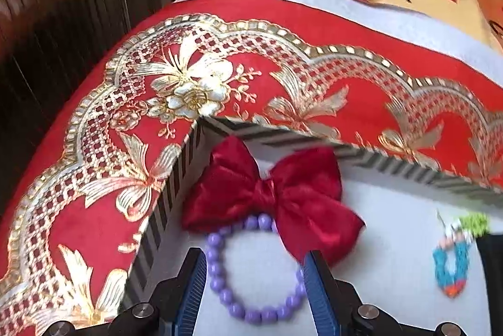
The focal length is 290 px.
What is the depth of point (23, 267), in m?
0.15
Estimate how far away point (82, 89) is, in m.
0.23
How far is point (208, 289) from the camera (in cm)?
16.1
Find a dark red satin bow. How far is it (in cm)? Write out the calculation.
Location: (302, 190)
Endpoints: (203, 172), (358, 216)
Apparent span = sqrt((358 - 203)**2 + (216 - 172)**2) = 161 px
True span ~ 10.1 cm
Distance from the camera = focal length * true span / apparent span = 290 * 10.1 / 161 = 18.2 cm
